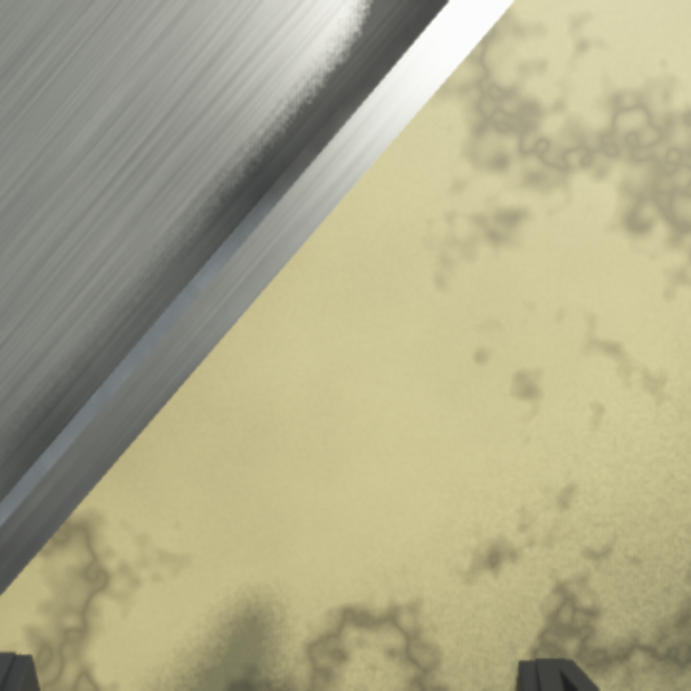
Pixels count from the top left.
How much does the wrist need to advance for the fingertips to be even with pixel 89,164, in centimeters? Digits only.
8.4
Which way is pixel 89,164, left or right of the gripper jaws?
left
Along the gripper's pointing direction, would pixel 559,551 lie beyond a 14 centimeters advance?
No.
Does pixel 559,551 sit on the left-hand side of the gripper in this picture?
No.
